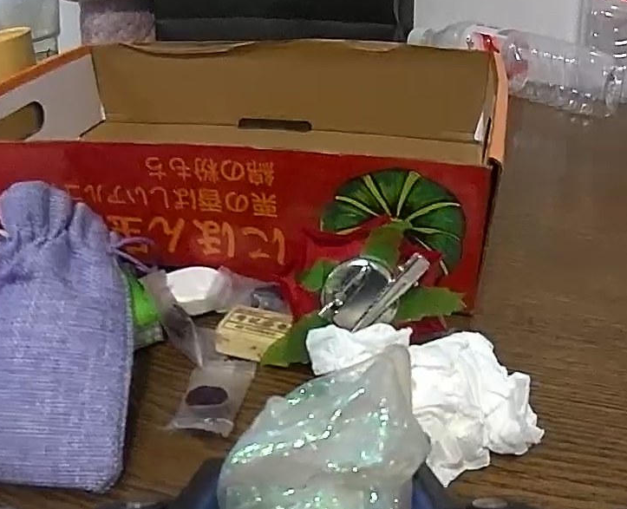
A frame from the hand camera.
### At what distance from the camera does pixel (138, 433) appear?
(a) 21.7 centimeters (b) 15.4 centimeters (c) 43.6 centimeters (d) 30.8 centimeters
(a)

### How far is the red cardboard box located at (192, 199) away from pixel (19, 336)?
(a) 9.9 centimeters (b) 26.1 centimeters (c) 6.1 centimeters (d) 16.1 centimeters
(a)

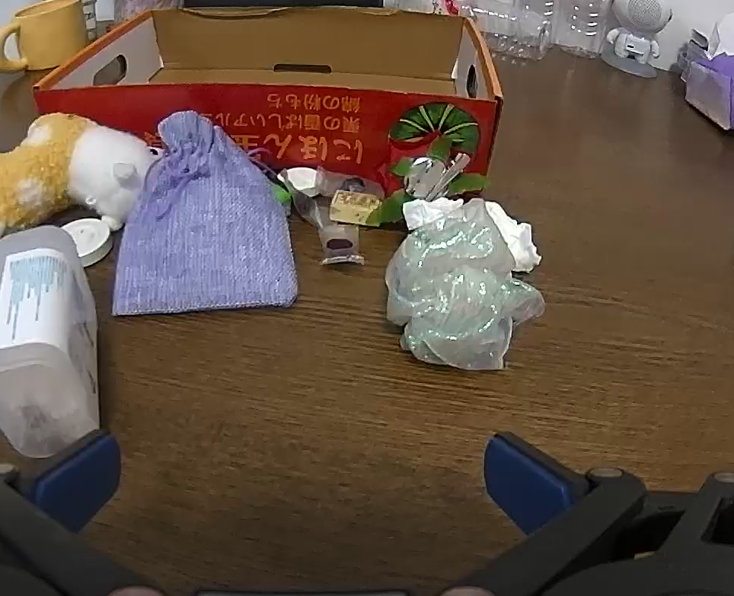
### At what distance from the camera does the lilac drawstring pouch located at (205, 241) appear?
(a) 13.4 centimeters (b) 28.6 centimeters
(b)

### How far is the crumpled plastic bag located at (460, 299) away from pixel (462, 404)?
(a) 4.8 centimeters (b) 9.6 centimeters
(a)

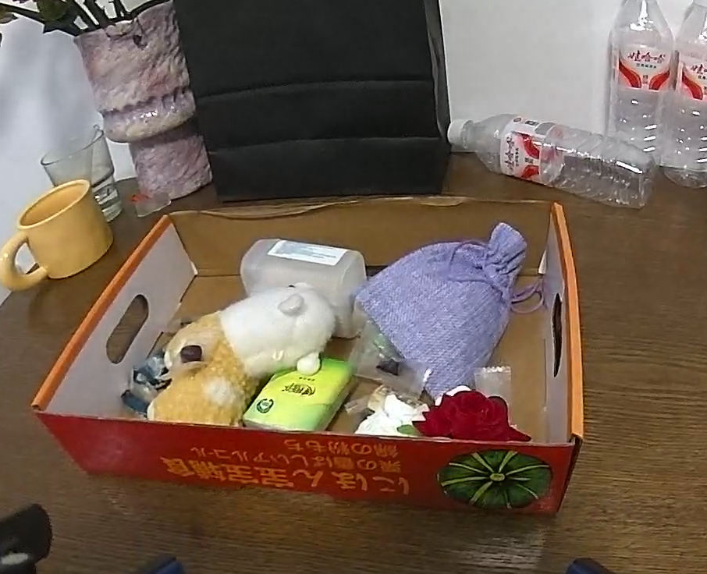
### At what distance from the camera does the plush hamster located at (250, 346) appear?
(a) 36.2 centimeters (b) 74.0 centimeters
(a)

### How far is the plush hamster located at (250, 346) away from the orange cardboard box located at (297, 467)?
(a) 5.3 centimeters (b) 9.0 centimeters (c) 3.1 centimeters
(b)

